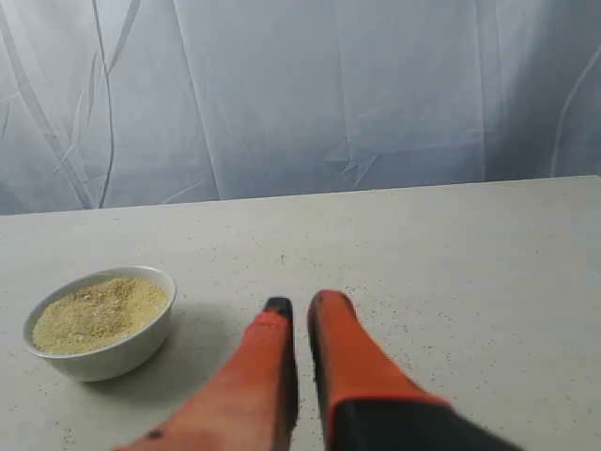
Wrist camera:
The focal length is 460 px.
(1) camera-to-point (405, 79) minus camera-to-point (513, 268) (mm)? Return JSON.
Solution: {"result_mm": 258}
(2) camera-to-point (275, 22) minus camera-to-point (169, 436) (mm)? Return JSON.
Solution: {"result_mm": 662}
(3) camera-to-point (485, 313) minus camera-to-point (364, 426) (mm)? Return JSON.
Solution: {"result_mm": 357}
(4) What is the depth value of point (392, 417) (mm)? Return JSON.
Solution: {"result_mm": 68}
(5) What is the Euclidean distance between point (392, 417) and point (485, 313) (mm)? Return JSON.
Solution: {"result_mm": 393}
